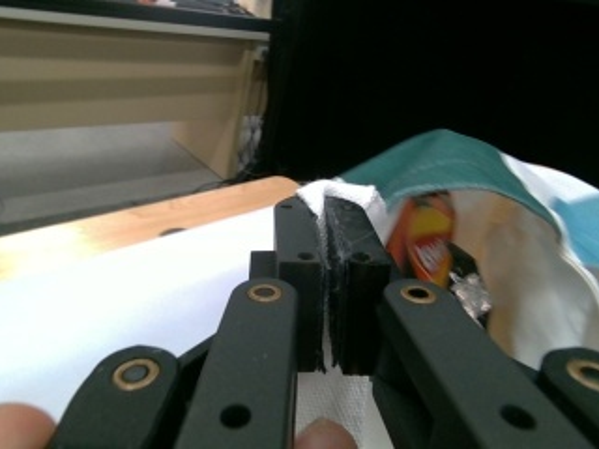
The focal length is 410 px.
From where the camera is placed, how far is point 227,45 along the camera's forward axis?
168.2 centimetres

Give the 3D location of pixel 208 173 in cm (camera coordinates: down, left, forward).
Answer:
(-26.8, 47.5, 209.4)

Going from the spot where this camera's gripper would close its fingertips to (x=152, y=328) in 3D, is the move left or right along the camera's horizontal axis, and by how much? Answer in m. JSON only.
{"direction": "left", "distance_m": 0.127}

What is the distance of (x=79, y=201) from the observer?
64.44 inches

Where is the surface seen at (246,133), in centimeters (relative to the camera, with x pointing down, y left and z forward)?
(-44.0, 26.1, 195.8)

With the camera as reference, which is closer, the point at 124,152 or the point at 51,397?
the point at 51,397

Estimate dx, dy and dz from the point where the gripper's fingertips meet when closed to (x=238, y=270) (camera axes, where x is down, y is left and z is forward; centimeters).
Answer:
(4.6, 6.7, 30.8)

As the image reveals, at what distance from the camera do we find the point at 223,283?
15.70 inches

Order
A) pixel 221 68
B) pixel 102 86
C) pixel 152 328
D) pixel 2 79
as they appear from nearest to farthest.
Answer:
pixel 152 328 → pixel 2 79 → pixel 102 86 → pixel 221 68

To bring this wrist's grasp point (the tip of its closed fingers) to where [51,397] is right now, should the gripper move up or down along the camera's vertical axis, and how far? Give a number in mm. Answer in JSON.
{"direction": "down", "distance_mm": 116}

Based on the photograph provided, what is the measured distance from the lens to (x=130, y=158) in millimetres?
2022

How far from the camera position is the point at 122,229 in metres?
0.458

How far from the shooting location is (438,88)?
1.184 m

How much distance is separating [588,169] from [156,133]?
207.6cm

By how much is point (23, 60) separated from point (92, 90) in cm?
23.4

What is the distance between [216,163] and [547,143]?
59.04 inches

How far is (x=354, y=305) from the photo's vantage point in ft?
0.270

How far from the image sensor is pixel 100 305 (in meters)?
0.339

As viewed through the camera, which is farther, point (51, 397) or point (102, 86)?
point (102, 86)

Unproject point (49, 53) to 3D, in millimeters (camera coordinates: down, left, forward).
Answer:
(-545, 794, 1236)

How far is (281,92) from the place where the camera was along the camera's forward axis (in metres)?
1.473

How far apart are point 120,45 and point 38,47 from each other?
264 millimetres

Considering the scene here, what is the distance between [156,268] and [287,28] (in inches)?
47.98

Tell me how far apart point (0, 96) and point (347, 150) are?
3.740 feet

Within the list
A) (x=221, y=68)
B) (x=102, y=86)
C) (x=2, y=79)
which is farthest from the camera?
(x=221, y=68)

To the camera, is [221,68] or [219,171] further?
[219,171]

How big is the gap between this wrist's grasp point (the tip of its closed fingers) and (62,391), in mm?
257
